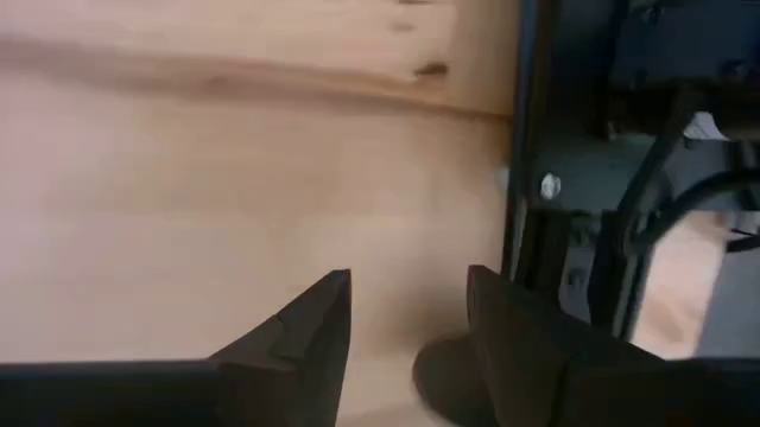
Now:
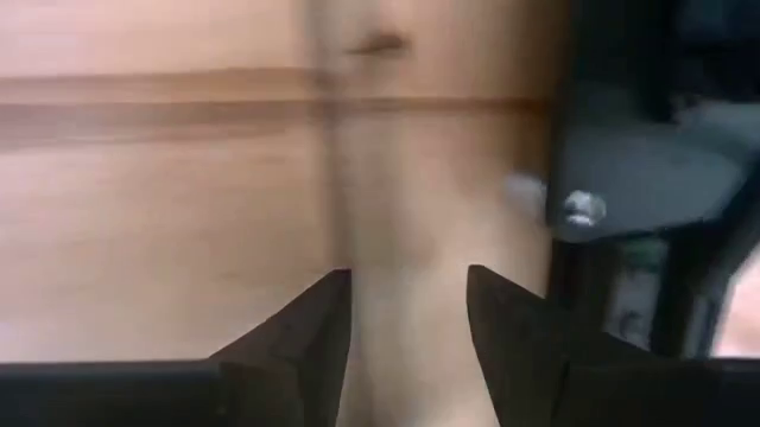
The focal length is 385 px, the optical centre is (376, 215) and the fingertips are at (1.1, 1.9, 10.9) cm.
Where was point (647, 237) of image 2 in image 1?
[587, 216]
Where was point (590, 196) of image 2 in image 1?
[555, 180]
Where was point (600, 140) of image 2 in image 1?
[563, 143]
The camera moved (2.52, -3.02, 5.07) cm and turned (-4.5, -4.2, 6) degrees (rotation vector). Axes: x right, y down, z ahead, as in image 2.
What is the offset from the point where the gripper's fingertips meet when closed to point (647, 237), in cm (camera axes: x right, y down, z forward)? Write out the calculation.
Same point in image 1: (587, 216)
Lens distortion: small
Corrected for the turn = (587, 216) rotated by (4.5, 4.2, -6) degrees = (624, 160)
Parallax in y = 160 - 237 = -77 px
Pixels from centre = 160 - 215 = -55 px
Depth = (focal length × move down - pixels from centre × move ahead) / parallax = (385 × (-3.02) - (-55) × 5.07) / (-77) = (-1162.7 - (-278.85)) / (-77) = -883.85 / (-77) = 11.5 cm
Right of the camera = (x - centre x) × depth / focal length = (647 - 376) × 11.5 / 385 = 8.1 cm
Down from the camera = (y - centre y) × depth / focal length = (237 - 215) × 11.5 / 385 = 0.7 cm
Offset = (right, down, depth) - fingertips = (8.1, 0.7, 11.5) - (1.1, 1.9, 10.9) = (7.0, -1.2, 0.6) cm
Would the fingertips close on that exact spot? no
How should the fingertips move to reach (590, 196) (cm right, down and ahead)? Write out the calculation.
Same point in image 1: (555, 180)
Lens distortion: small
Corrected for the turn = (555, 180) rotated by (4.5, 4.2, -6) degrees = (587, 126)
Parallax in y = 126 - 196 = -70 px
Pixels from centre = 126 - 215 = -89 px
Depth = (focal length × move down - pixels from centre × move ahead) / parallax = (385 × (-3.02) - (-89) × 5.07) / (-70) = (-1162.7 - (-451.23)) / (-70) = -711.47 / (-70) = 10.2 cm
Right of the camera = (x - centre x) × depth / focal length = (590 - 376) × 10.2 / 385 = 5.7 cm
Down from the camera = (y - centre y) × depth / focal length = (196 - 215) × 10.2 / 385 = -0.5 cm
Offset = (right, down, depth) - fingertips = (5.7, -0.5, 10.2) - (1.1, 1.9, 10.9) = (4.6, -2.4, -0.7) cm
Would the fingertips close on that exact spot? no
